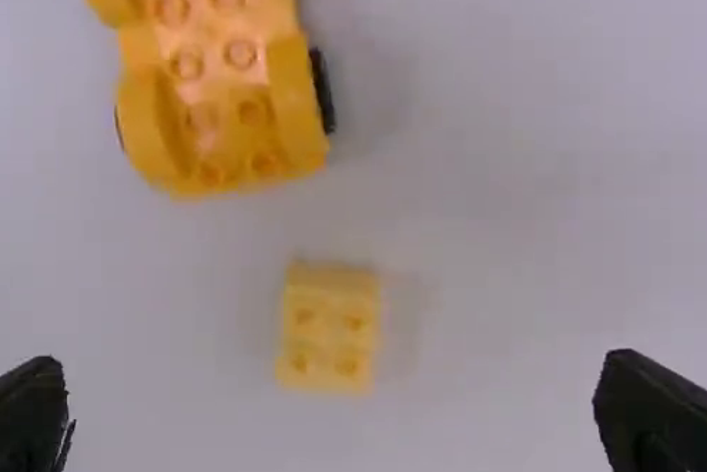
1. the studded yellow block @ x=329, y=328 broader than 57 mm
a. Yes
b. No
b
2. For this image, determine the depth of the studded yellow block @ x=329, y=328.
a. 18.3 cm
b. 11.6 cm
a
